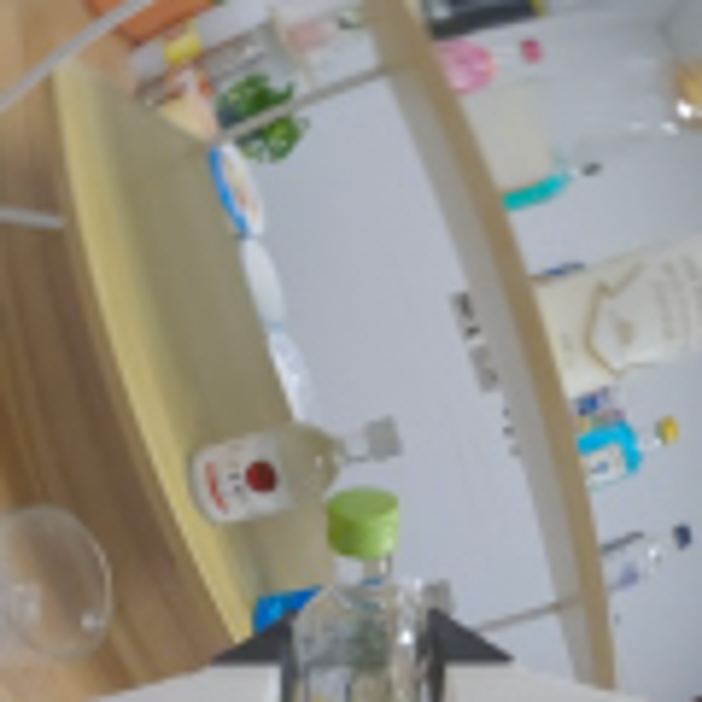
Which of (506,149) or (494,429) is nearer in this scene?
(506,149)

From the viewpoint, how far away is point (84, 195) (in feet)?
0.701

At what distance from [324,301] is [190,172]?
5.604 feet

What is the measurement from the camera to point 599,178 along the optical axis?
1.833m

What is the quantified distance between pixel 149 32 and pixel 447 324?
1.565 meters

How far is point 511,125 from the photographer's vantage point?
18.9 centimetres

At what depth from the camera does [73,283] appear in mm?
414

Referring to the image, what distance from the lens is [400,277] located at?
6.547 ft

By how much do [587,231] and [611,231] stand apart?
105 mm

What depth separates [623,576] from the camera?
288mm

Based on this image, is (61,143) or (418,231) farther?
(418,231)

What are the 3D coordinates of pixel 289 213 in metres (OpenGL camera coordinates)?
(-0.252, 0.568, -2.048)

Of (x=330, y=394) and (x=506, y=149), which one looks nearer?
(x=506, y=149)

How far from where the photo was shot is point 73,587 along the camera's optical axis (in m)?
0.182

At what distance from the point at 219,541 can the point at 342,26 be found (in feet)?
4.658

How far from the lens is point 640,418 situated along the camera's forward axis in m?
1.877

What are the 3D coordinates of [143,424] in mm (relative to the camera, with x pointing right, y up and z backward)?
(-91, -32, -210)
